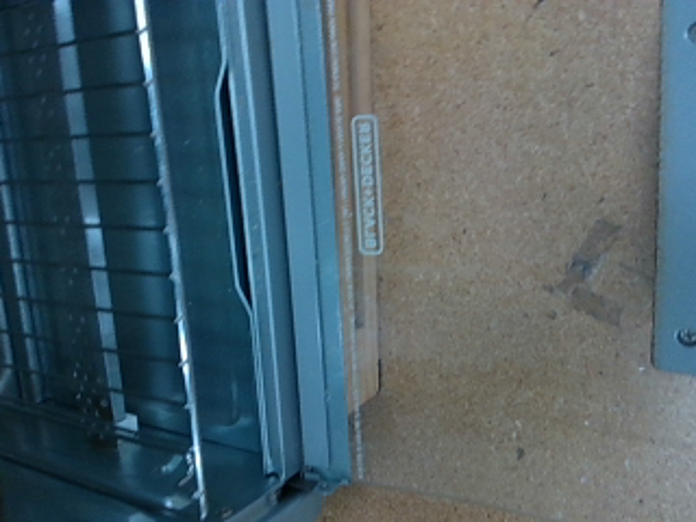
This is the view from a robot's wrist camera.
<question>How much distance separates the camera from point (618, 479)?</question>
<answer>31.9 cm.</answer>
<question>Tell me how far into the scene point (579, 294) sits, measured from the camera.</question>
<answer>The depth is 31.1 cm.</answer>
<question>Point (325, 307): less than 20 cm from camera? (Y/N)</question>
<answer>N</answer>
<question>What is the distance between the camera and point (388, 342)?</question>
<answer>37.1 cm, roughly.</answer>
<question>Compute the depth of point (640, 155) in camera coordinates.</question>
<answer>About 28.6 cm from the camera.</answer>
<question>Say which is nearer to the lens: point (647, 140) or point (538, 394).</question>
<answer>That would be point (647, 140).</answer>
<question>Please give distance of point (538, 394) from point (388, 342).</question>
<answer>Just about 8.5 cm.</answer>
